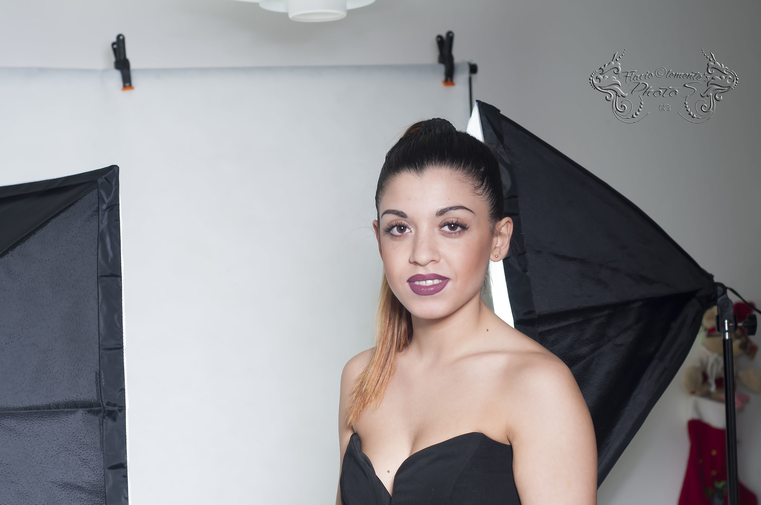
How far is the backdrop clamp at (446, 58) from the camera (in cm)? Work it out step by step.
Opposite edges: (447, 31), (448, 85)
Actual size ≈ 12.4 cm
Size in pixels = √((448 − 447)² + (85 − 31)²) = 54 px
Focal length ≈ 1580 px
Distance = focal length × actual size ÷ size in pixels = 1580 × 12.4 ÷ 54 = 362.8 cm
